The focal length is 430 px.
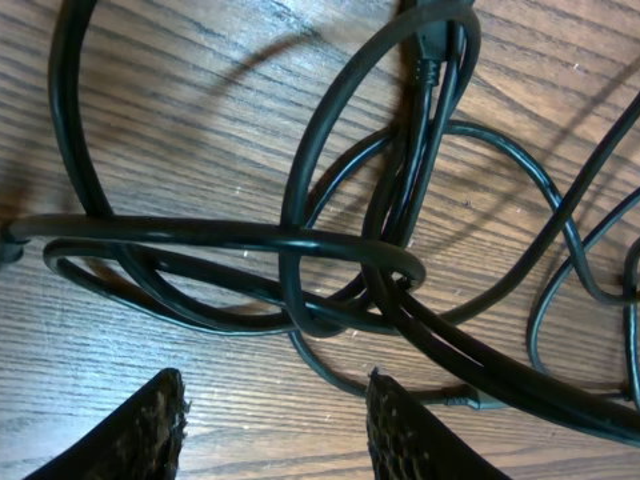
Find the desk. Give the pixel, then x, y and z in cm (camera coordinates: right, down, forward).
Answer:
(15, 80), at (-8.3, -4.4, 11.1)

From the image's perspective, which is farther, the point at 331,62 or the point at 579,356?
the point at 579,356

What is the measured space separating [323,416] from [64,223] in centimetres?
13.7

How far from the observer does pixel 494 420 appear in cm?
22.9

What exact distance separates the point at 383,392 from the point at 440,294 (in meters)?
0.108

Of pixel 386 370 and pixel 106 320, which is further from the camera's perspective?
pixel 386 370

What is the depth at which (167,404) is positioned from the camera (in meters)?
0.080

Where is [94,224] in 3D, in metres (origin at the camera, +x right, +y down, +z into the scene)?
(-0.054, -0.004, 0.098)

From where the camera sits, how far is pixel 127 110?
0.402 feet

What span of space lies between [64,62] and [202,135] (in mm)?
41

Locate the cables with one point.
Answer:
(388, 267)

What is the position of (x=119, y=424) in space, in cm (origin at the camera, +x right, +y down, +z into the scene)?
(-3.1, 2.9, 6.5)

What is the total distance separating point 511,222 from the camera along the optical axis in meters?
0.184

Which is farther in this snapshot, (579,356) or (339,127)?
(579,356)

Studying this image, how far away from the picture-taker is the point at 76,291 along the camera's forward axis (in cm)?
13.6

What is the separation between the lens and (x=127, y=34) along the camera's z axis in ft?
0.380

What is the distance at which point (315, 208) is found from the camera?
15.1 cm

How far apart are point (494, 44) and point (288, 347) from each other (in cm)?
13.2

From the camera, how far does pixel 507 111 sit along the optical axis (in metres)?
0.164
